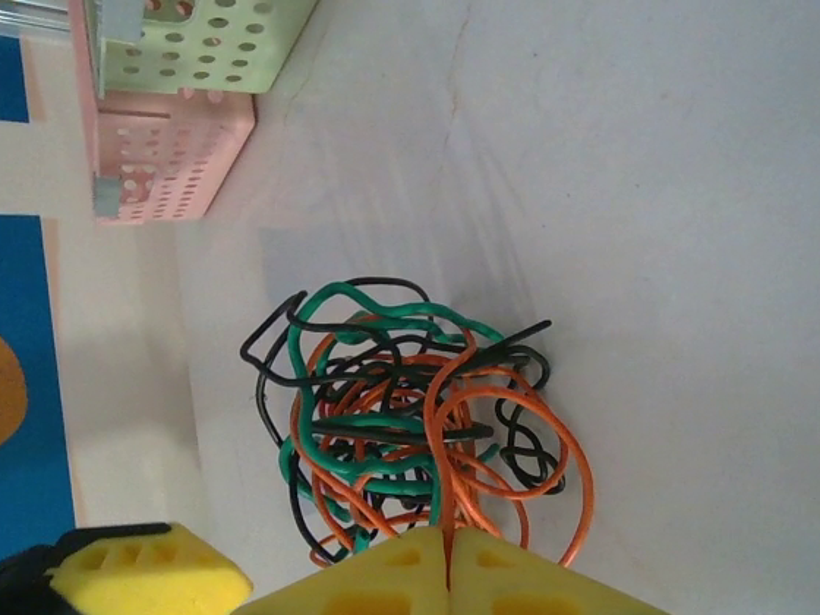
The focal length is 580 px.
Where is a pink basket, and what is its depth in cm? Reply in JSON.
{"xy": [172, 147], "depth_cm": 33.3}
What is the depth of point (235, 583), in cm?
20.2
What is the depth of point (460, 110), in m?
0.17
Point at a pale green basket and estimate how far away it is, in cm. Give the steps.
Position in the image: (210, 44)
Opposite edges: (106, 46), (292, 46)
Span in pixels = 292 - 106 = 186 px
Actual span ≈ 7.8 cm
Depth = focal length * actual span / span in pixels = 580 * 7.8 / 186 = 24.3 cm
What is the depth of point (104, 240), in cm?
69.2
